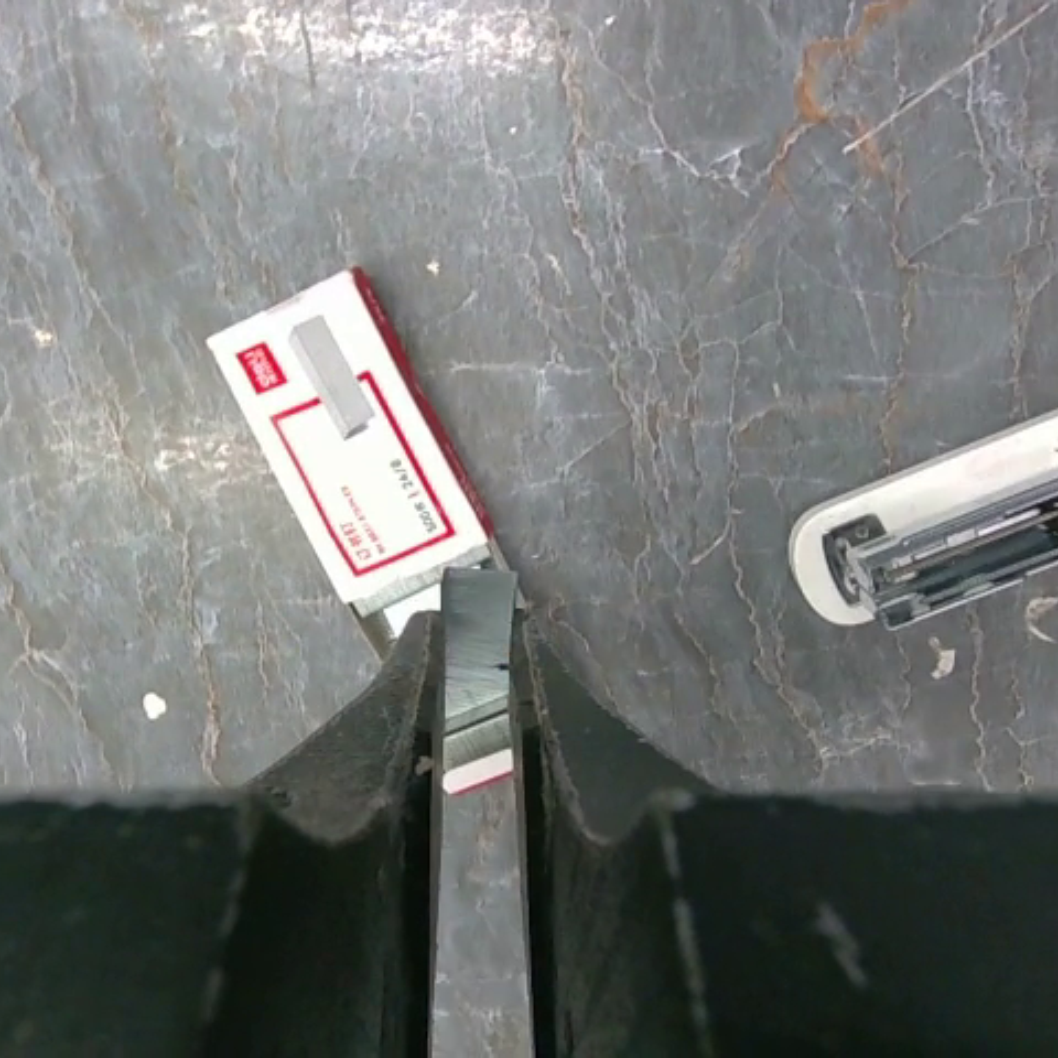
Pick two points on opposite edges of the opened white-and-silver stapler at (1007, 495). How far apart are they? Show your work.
Real size: about 3.1 cm
Edge pixels: (985, 439), (1036, 570)
Size in the image = sqrt((1036 - 985)^2 + (570 - 439)^2) = 141 px
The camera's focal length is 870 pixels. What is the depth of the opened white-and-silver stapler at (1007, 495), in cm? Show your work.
Depth = focal length * real size / size in the image = 870 * 3.1 / 141 = 19.1 cm
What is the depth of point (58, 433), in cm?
21.3
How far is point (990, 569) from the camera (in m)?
0.18
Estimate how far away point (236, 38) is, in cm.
18.7
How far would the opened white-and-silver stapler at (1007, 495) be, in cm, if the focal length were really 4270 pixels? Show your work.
Depth = focal length * real size / size in the image = 4270 * 3.1 / 141 = 93.9 cm
